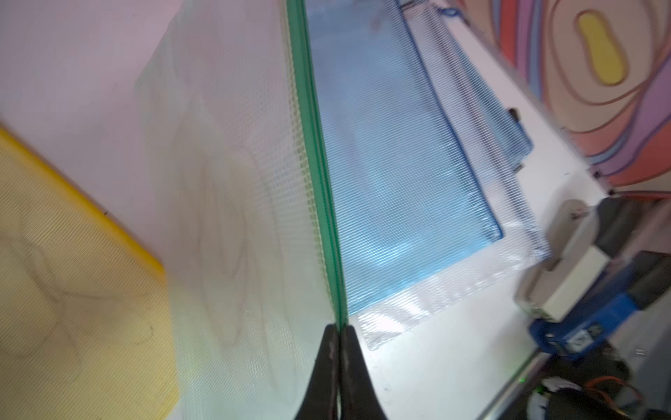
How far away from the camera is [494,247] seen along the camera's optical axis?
0.278 metres

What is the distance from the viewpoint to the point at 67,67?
26.6 centimetres

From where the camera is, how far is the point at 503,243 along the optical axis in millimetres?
279

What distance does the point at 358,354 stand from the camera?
77 millimetres

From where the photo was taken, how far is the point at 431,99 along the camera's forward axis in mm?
292

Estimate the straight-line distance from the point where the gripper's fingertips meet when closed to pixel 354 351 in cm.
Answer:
1.9

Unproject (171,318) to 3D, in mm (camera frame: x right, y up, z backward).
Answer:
(-167, -106, -237)

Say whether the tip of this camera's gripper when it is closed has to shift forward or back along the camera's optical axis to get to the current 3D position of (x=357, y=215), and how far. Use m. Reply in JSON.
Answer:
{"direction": "forward", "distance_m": 0.172}

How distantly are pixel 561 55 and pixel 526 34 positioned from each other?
0.183 feet

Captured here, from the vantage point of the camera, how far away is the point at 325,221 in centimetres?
10.0

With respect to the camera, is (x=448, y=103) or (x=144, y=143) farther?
(x=448, y=103)

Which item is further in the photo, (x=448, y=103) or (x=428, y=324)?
(x=448, y=103)

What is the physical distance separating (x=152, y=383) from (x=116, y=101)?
0.929ft

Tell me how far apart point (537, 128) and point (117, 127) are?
0.515 m

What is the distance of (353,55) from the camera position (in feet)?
0.968

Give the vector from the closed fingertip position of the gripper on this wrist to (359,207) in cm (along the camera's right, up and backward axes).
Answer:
(2.7, 5.0, -17.3)

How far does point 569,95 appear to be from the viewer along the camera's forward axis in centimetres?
35.1

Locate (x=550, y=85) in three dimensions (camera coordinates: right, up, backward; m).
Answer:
(0.333, 0.176, -0.364)

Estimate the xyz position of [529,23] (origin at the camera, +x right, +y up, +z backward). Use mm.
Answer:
(281, 249, -340)

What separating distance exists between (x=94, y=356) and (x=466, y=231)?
402 millimetres

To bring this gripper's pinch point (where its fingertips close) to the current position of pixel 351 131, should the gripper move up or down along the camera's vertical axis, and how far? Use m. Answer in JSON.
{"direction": "up", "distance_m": 0.134}

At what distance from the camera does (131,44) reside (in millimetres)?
277

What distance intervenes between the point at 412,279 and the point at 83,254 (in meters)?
0.343

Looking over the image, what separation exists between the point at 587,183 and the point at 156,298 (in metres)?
0.532
